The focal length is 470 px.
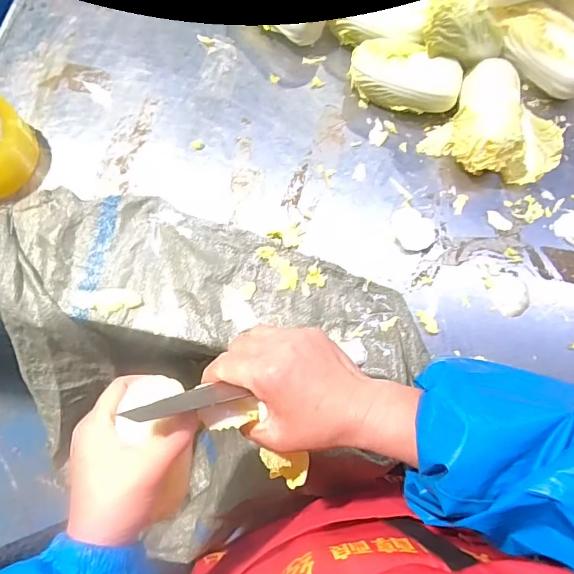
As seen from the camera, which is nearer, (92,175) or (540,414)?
(540,414)

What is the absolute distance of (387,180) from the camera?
0.57 metres

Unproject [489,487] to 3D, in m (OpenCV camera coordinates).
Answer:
(0.124, 0.123, 0.289)

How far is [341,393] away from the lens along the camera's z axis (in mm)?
332

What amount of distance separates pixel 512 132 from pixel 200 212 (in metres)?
0.37

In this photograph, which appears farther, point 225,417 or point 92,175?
point 92,175

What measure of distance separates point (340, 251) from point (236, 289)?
0.418ft

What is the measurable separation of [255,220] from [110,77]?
271 millimetres

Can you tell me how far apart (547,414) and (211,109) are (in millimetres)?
501

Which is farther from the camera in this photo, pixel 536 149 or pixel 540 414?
pixel 536 149

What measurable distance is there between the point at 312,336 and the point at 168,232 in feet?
0.87

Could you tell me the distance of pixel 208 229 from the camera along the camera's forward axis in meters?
0.55

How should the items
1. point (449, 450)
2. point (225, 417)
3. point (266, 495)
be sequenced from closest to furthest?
point (449, 450)
point (225, 417)
point (266, 495)

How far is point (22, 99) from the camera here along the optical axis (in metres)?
0.58

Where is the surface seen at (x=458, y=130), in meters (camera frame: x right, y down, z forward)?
(0.202, -0.184, 0.554)

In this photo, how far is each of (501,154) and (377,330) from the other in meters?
0.24

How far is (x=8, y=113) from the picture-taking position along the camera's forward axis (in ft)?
1.70

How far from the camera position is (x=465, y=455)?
0.28 meters

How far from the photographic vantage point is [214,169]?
0.57 meters

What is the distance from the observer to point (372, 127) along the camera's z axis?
59.2cm

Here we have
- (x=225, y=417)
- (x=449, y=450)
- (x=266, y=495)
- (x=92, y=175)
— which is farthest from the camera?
(x=92, y=175)

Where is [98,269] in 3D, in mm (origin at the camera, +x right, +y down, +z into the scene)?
(-211, -20, 528)

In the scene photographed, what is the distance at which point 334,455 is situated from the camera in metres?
0.50
